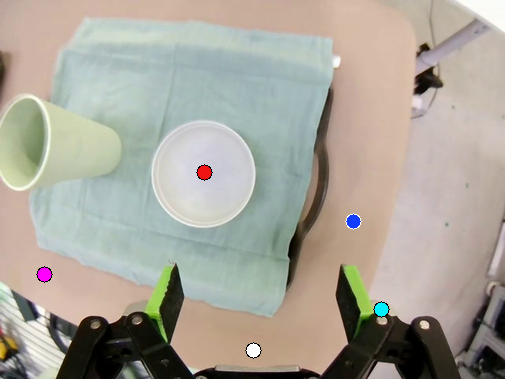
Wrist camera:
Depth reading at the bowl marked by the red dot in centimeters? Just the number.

34.4

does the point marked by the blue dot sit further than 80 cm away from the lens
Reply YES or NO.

NO.

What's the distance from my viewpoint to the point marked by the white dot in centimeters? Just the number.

37.7

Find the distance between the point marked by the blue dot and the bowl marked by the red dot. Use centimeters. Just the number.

19.9

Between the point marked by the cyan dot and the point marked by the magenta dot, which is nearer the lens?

point marked by the cyan dot

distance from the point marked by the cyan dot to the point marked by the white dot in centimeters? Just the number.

33.4

